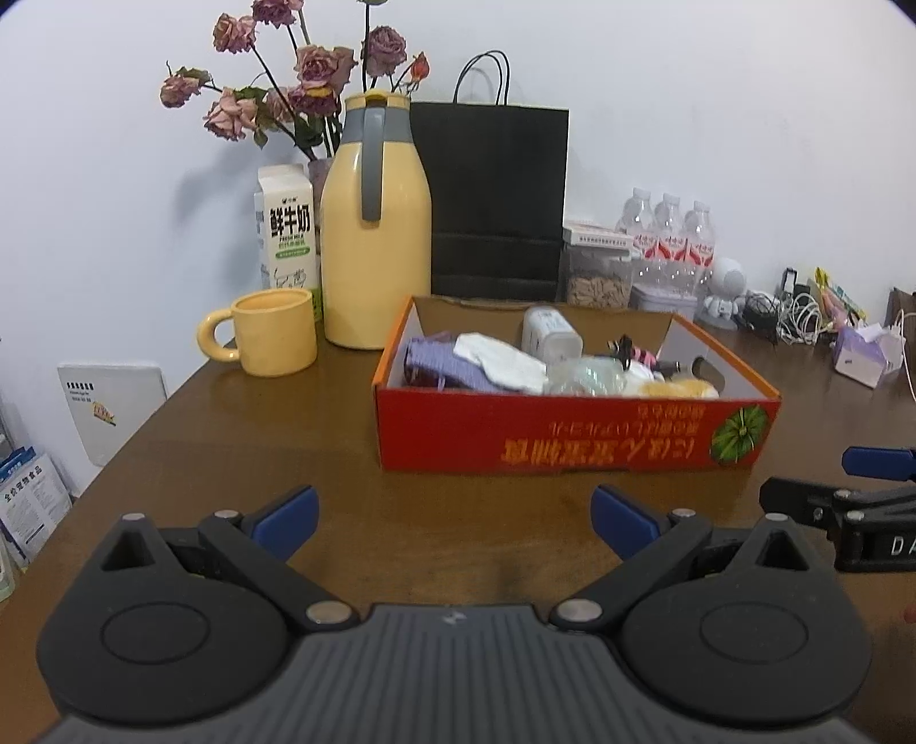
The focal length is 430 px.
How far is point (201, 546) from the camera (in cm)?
8.0
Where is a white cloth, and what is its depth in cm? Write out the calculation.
Pixel: (507, 368)
Edge pixels: (455, 341), (544, 385)
Span in the image = sqrt((544 - 455)**2 + (385 - 341)**2) = 99 px
Physical span ~ 8.1 cm
Distance = focal length * physical span / span in the image = 430 * 8.1 / 99 = 35.2 cm
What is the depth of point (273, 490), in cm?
28.2
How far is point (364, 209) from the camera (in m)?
0.418
